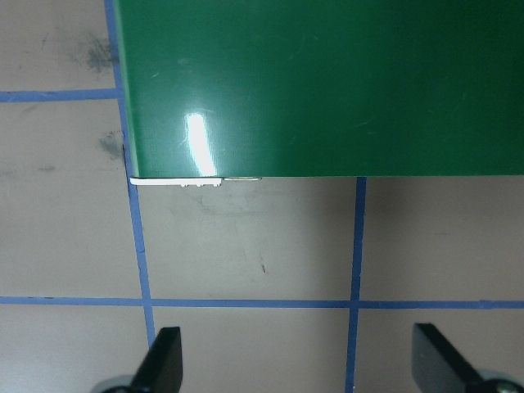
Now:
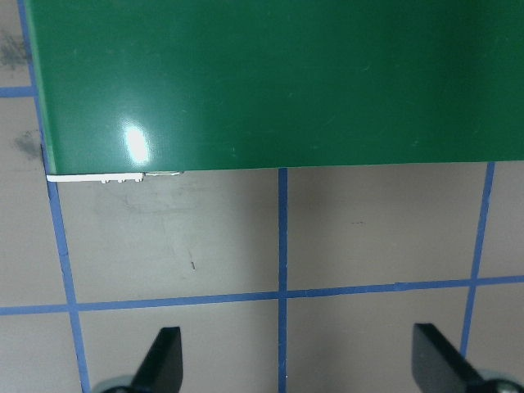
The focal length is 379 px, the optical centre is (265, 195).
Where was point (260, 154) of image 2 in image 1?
[343, 161]
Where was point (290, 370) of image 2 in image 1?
[358, 381]
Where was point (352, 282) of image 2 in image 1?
[431, 296]
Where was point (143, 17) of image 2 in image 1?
[227, 19]
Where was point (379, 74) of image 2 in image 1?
[482, 74]
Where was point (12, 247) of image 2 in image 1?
[94, 242]
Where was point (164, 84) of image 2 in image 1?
[245, 88]
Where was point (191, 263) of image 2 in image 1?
[261, 266]
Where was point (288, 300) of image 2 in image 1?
[360, 310]
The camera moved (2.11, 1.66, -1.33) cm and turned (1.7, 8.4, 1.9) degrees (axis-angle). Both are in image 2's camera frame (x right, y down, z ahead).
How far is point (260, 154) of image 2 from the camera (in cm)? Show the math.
In image 1: (343, 161)
Lens distortion: small
Corrected for the turn = (343, 161) rotated by (-1.7, -8.4, -1.9) degrees = (285, 171)
Disparity in x = 285 - 260 = 25 px
Pixels from centre = 285 - 265 = 20 px
Depth = (focal length * move right - pixels from centre * move ahead) / disparity = (379 * 2.11 - 20 * (-1.33)) / 25 = (799.69 - (-26.6)) / 25 = 826.29 / 25 = 33.1 cm
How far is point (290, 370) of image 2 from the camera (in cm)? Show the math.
In image 1: (358, 381)
Lens distortion: small
Corrected for the turn = (358, 381) rotated by (-1.7, -8.4, -1.9) degrees = (308, 388)
Disparity in x = 308 - 290 = 18 px
Pixels from centre = 308 - 265 = 43 px
Depth = (focal length * move right - pixels from centre * move ahead) / disparity = (379 * 2.11 - 43 * (-1.33)) / 18 = (799.69 - (-57.19)) / 18 = 856.88 / 18 = 47.6 cm
